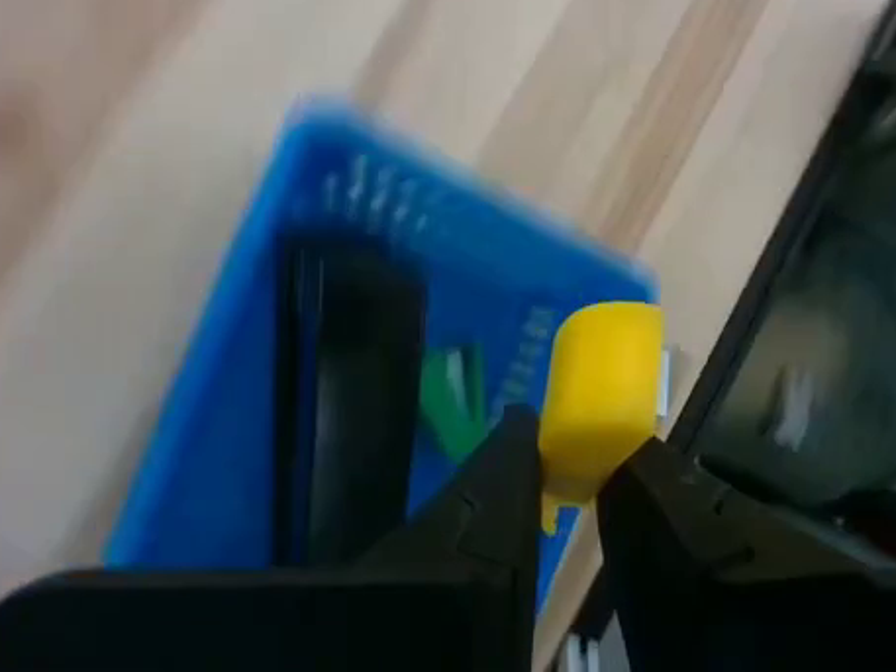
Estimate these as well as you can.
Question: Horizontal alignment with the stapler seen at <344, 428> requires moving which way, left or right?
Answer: left

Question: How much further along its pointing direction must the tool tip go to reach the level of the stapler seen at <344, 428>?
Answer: 2.0 inches

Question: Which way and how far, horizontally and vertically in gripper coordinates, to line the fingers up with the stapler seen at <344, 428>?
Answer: left 2.1 inches, then down 1.1 inches

